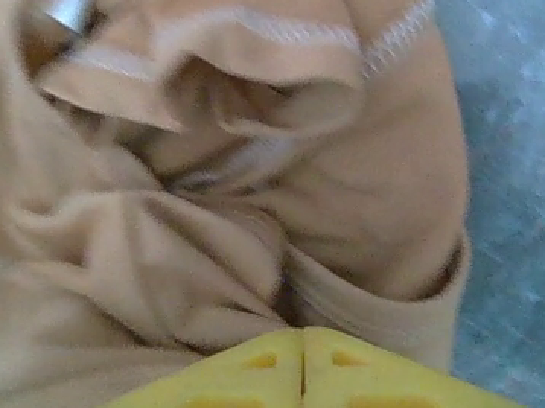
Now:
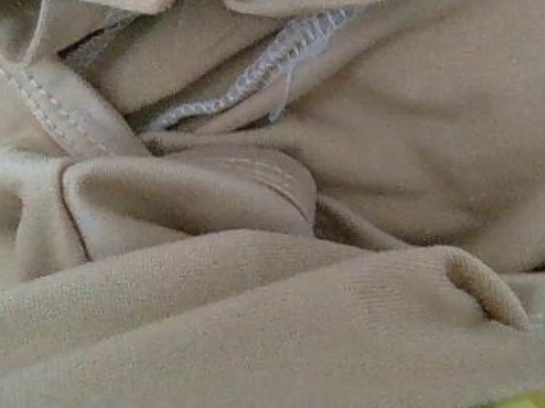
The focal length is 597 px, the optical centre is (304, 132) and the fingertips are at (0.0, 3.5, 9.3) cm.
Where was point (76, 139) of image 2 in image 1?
[126, 189]
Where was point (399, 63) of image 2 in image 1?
[338, 159]
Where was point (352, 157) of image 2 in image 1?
[309, 217]
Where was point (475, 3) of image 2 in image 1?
[383, 127]
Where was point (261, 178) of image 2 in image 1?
[249, 227]
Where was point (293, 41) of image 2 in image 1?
[262, 146]
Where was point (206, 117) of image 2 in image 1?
[212, 184]
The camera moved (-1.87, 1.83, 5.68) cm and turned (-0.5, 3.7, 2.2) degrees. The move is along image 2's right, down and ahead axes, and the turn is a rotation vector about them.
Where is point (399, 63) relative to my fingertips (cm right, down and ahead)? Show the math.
In image 1: (338, 159)
Lens distortion: small
Corrected for the turn = (338, 159) rotated by (0.5, -3.7, -2.2) degrees = (300, 153)
Disparity in x = 300 − 399 = -99 px
Pixels from centre = 300 − 304 = -4 px
Depth = (focal length × move right − pixels from centre × move ahead) ÷ disparity = (597 × (-1.87) − (-4) × 5.68) ÷ (-99) = (-1116.39 − (-22.72)) ÷ (-99) = -1093.67 ÷ (-99) = 11.0 cm
Right of the camera = (x − centre x) × depth ÷ focal length = (399 − 304) × 11.0 ÷ 597 = 1.8 cm
Down from the camera = (y − centre y) × depth ÷ focal length = (63 − 132) × 11.0 ÷ 597 = -1.3 cm
Offset = (right, down, depth) − fingertips = (1.8, -1.3, 11.0) − (0.0, 3.5, 9.3) = (1.8, -4.8, 1.7) cm
Is that point where the fingertips would close? no
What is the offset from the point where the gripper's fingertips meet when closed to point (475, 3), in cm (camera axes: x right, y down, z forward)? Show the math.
In image 1: (383, 127)
Lens distortion: small
Corrected for the turn = (383, 127) rotated by (0.5, -3.7, -2.2) degrees = (344, 120)
Disparity in x = 344 − 475 = -131 px
Pixels from centre = 344 − 304 = 40 px
Depth = (focal length × move right − pixels from centre × move ahead) ÷ disparity = (597 × (-1.87) − 40 × 5.68) ÷ (-131) = (-1116.39 − 227.2) ÷ (-131) = -1343.59 ÷ (-131) = 10.3 cm
Right of the camera = (x − centre x) × depth ÷ focal length = (475 − 304) × 10.3 ÷ 597 = 3.0 cm
Down from the camera = (y − centre y) × depth ÷ focal length = (3 − 132) × 10.3 ÷ 597 = -2.2 cm
Offset = (right, down, depth) − fingertips = (3.0, -2.2, 10.3) − (0.0, 3.5, 9.3) = (3.0, -5.7, 1.0) cm
Is that point where the fingertips would close? no
